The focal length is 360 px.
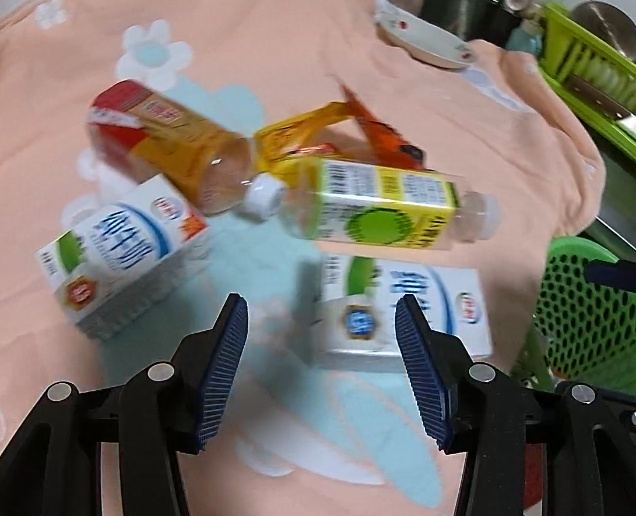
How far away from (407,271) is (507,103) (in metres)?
0.439

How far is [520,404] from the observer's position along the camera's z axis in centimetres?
6.7

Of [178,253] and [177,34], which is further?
[177,34]

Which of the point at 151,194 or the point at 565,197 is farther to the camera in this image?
the point at 565,197

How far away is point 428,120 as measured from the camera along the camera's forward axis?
1.280 ft

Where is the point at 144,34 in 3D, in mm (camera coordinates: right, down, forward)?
(-205, -253, 323)

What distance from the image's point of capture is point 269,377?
0.214 m

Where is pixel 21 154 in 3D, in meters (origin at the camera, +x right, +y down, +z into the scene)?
(-0.299, -0.091, 0.258)

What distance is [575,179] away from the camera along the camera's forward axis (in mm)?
392

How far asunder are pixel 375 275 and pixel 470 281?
6.8 centimetres

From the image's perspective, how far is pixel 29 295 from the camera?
0.202 meters

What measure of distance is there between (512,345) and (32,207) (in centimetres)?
41.8

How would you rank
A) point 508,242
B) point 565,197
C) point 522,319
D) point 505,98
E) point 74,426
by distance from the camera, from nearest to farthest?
1. point 74,426
2. point 522,319
3. point 508,242
4. point 565,197
5. point 505,98

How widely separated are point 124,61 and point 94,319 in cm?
30.8

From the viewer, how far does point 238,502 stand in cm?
16.6

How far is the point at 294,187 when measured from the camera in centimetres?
25.0

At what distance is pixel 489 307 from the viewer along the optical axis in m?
0.267

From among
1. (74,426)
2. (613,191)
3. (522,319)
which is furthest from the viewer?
(613,191)

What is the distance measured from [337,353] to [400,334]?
2.99 inches

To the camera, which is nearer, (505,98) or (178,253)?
(178,253)

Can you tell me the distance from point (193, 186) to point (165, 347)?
0.356ft

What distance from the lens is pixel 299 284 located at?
0.253 m

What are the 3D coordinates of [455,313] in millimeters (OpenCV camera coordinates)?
(84, 36, 210)
